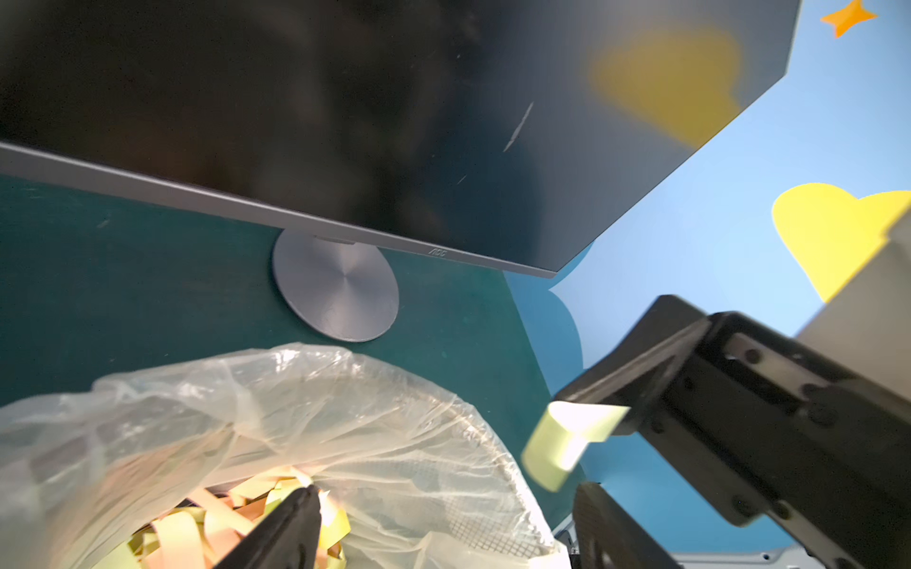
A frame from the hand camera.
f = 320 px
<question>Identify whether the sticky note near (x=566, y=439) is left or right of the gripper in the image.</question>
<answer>right</answer>
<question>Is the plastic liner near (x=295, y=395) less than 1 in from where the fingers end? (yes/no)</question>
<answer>no</answer>
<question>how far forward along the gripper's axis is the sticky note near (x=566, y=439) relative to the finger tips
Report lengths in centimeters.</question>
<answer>around 2 cm</answer>
